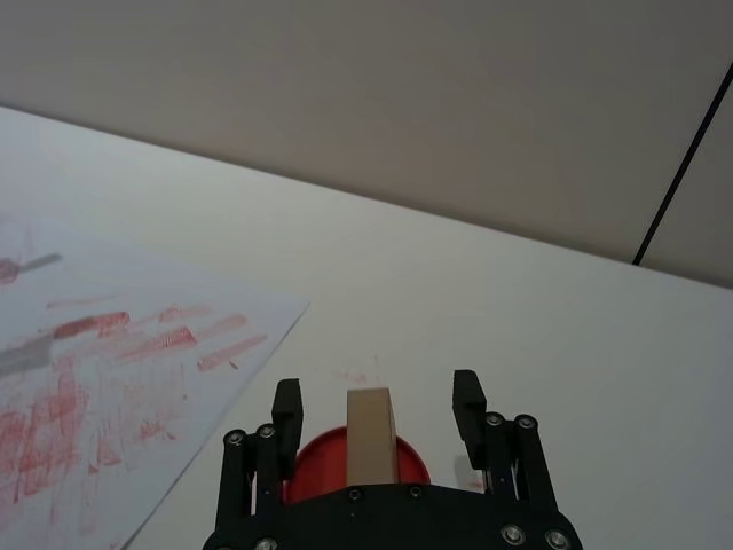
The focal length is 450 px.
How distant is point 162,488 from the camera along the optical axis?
20.0 cm

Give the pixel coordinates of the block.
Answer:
[372,433]

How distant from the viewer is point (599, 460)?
0.22 m

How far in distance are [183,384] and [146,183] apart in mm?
245

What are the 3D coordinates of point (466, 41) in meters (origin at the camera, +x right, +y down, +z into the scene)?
(0.072, -0.171, 0.328)

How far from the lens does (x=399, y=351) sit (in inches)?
10.70

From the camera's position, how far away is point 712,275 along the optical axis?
0.35 meters

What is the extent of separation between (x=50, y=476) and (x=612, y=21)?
40.9cm

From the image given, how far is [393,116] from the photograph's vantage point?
0.38m

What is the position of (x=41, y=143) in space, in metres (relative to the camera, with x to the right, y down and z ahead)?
(-0.347, -0.140, 0.473)

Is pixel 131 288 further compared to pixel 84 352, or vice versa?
pixel 131 288

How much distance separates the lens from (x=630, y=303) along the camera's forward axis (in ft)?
1.02

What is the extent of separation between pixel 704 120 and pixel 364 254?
0.25 metres

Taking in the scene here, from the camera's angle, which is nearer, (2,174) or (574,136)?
(574,136)

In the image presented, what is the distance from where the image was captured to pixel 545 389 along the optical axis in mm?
255

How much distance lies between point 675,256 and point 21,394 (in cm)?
44.8

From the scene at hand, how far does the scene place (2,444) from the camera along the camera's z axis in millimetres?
213

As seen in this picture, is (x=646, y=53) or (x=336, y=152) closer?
(x=646, y=53)
